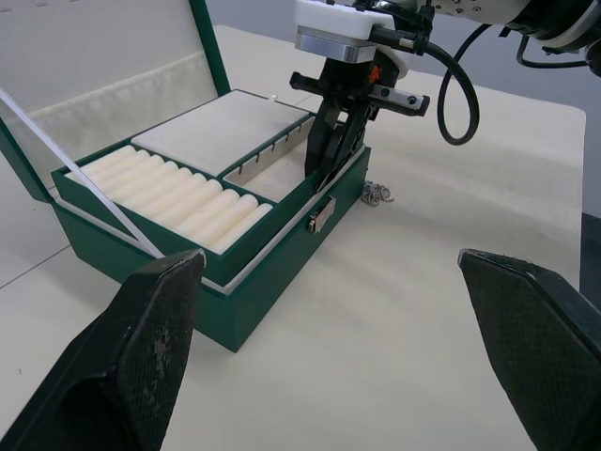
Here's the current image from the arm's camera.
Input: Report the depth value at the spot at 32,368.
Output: From where the picture was taken, the spot at 32,368 is about 9.5 inches away.
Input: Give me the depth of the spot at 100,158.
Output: The range from the camera to the spot at 100,158 is 11.0 inches.
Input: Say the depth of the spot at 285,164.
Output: The range from the camera to the spot at 285,164 is 12.5 inches.
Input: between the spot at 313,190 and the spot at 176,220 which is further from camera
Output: Measured from the camera, the farther of the spot at 313,190 and the spot at 176,220 is the spot at 313,190.
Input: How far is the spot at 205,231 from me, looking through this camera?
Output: The camera is separated from the spot at 205,231 by 9.2 inches.
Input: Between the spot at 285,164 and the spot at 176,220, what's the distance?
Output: Measured point to point, the spot at 285,164 and the spot at 176,220 are 4.5 inches apart.
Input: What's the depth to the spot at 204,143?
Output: The depth of the spot at 204,143 is 12.1 inches.
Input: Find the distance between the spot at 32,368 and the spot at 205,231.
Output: The segment joining the spot at 32,368 and the spot at 205,231 has a length of 5.9 inches.
